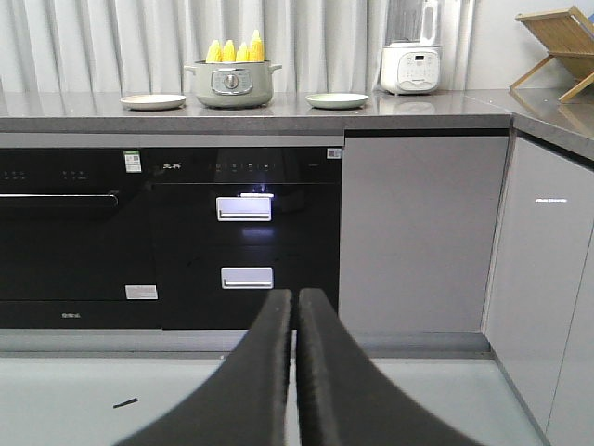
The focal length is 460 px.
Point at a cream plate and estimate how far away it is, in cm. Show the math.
Position in the image: (349, 98)
Edges: (307, 101), (366, 101)
Apparent size = 366 - 307 = 59 px
True size ~ 17.5 cm
Distance = focal length * true size / apparent size = 460 * 17.5 / 59 = 136.4 cm
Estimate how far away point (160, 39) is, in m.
1.81
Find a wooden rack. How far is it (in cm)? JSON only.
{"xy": [563, 30], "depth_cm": 149.9}
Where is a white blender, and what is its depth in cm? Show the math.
Position in the image: (411, 59)
Edges: (384, 47), (440, 47)
Apparent size = 440 - 384 = 56 px
True size ~ 19.2 cm
Distance = focal length * true size / apparent size = 460 * 19.2 / 56 = 157.7 cm
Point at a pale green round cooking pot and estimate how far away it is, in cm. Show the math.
Position in the image: (224, 84)
Edges: (194, 84), (272, 83)
Apparent size = sqrt((272 - 194)**2 + (84 - 83)**2) = 78 px
True size ~ 23.7 cm
Distance = focal length * true size / apparent size = 460 * 23.7 / 78 = 139.8 cm
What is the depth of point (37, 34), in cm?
182.9
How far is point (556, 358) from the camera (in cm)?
105.8
